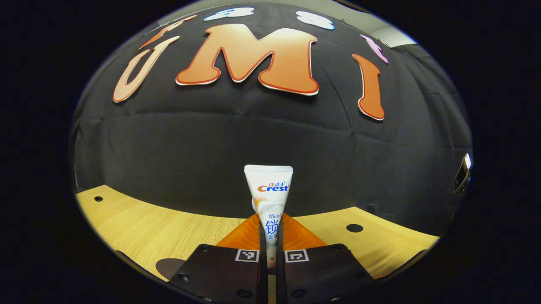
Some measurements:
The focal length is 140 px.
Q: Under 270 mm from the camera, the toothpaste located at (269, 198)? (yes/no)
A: Yes.
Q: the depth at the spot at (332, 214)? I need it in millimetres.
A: 359
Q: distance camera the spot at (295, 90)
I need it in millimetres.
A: 283
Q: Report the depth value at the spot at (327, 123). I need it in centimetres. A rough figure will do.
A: 31
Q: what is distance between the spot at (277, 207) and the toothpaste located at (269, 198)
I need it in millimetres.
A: 12
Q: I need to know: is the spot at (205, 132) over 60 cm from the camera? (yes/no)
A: No.
